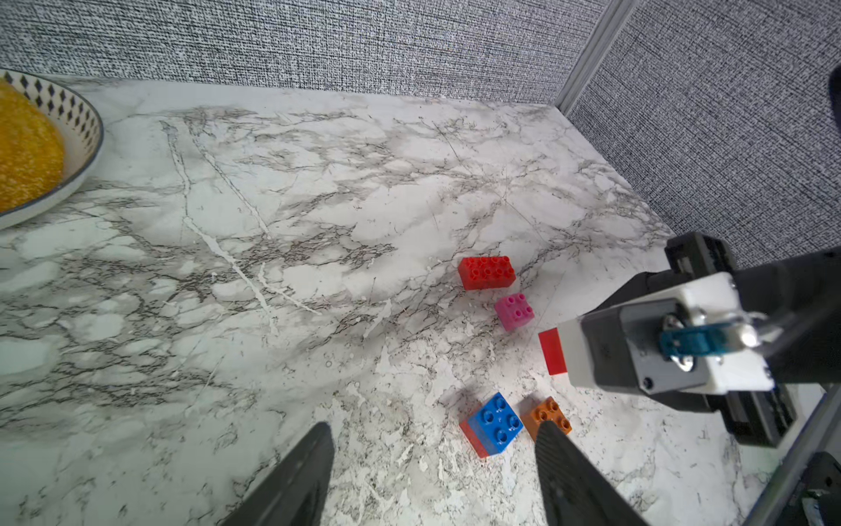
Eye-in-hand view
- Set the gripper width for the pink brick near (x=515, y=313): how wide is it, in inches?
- Edge to edge, the pink brick near (x=515, y=313) spans 1.4 inches.
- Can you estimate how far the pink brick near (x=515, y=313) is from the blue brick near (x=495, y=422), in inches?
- A string stretched from the blue brick near (x=495, y=422) to the pink brick near (x=515, y=313) would measure 4.5 inches.
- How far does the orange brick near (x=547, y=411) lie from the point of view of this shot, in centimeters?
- Looking through the camera, the orange brick near (x=547, y=411) is about 26.8 centimeters away.
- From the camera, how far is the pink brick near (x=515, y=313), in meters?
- In camera coordinates, the pink brick near (x=515, y=313) has a depth of 0.313 meters.
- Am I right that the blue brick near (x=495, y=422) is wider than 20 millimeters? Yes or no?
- yes
